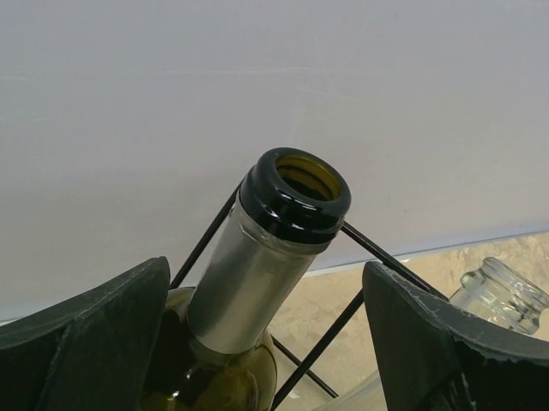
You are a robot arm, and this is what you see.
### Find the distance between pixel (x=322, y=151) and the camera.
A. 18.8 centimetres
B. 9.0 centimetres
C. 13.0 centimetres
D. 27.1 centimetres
D. 27.1 centimetres

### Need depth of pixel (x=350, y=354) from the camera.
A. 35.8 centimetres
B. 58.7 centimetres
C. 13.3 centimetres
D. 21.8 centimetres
A. 35.8 centimetres

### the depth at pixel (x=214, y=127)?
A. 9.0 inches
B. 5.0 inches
A. 9.0 inches

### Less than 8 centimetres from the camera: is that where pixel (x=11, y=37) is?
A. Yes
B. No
B. No

